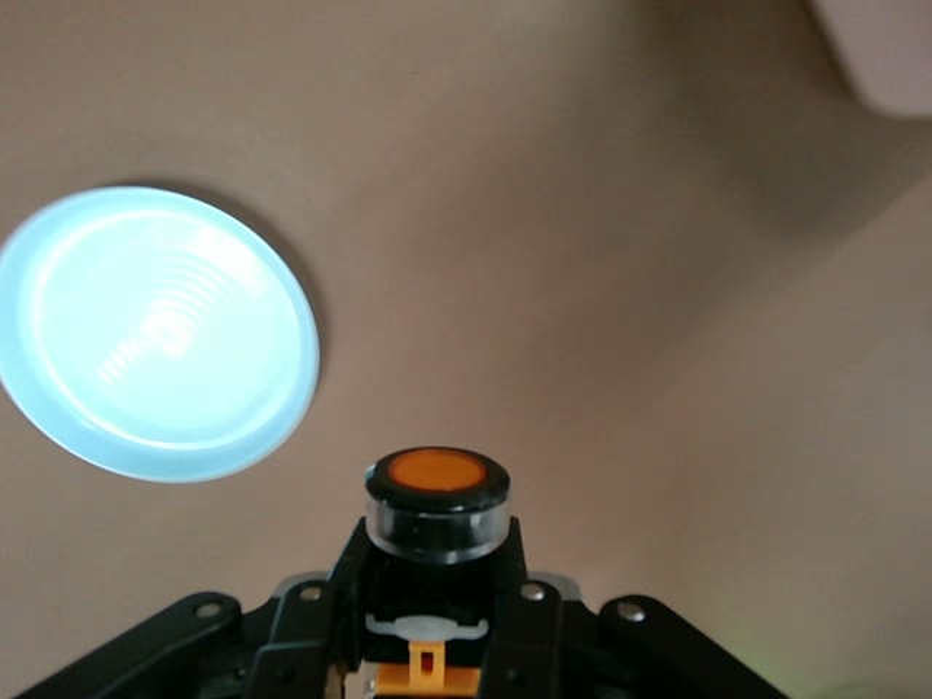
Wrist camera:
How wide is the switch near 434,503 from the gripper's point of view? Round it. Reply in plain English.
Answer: The switch near 434,503 has a width of 3 centimeters.
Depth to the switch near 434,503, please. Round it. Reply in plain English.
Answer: The distance between the lens and the switch near 434,503 is 13 centimeters.
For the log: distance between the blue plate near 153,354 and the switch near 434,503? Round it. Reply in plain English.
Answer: From the blue plate near 153,354 to the switch near 434,503 it is 29 centimeters.
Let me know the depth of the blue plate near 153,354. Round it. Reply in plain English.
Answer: From the lens, the blue plate near 153,354 is about 35 centimeters away.
